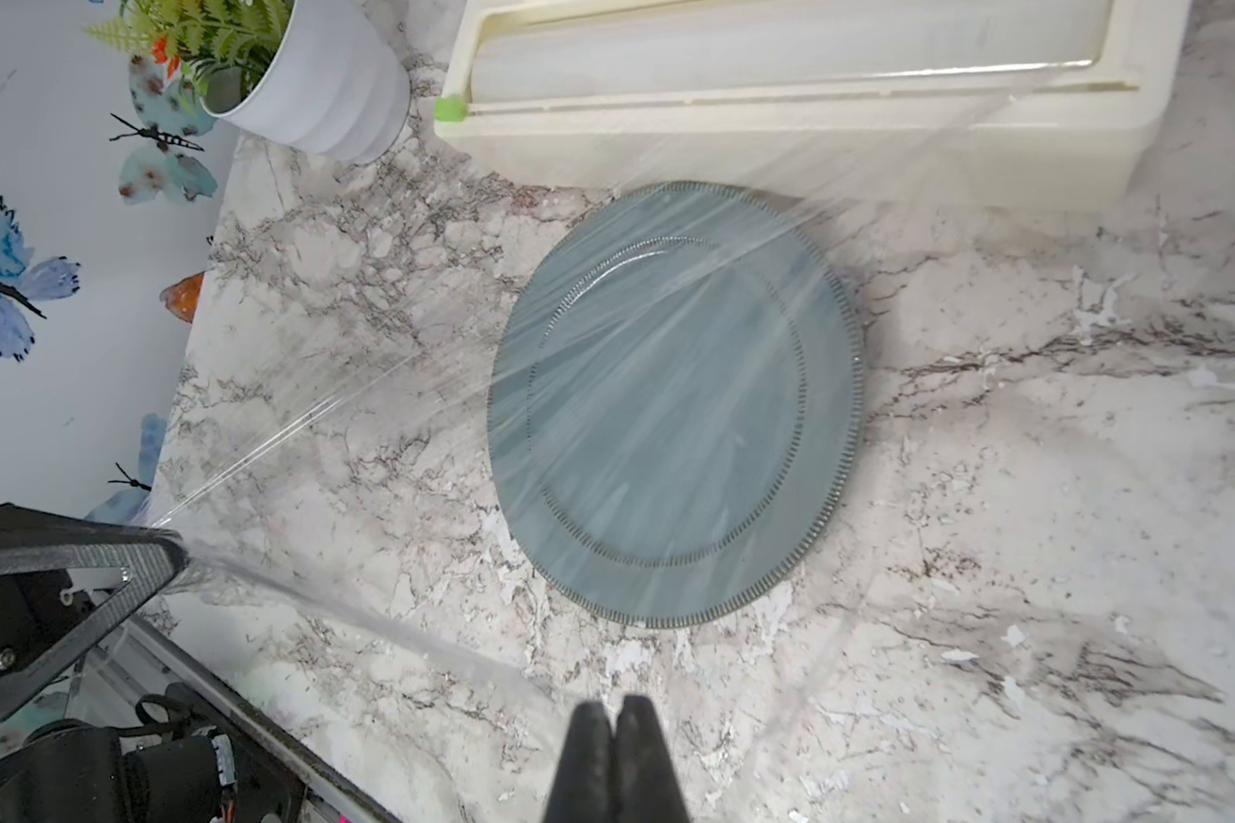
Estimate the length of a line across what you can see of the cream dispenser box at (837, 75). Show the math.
Physical size ≈ 34.0 cm
Endpoints: (444, 141), (1188, 17)
Size in pixels = √((1188 - 444)² + (141 - 17)²) = 754 px
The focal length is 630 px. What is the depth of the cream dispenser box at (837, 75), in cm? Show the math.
Depth = focal length · physical size / size in pixels = 630 · 34.0 / 754 = 28.4 cm
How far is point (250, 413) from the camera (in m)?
0.58
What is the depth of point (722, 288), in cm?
34.6
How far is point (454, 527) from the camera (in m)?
0.42
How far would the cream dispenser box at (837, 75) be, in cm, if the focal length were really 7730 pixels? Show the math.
Depth = focal length · physical size / size in pixels = 7730 · 34.0 / 754 = 348.6 cm
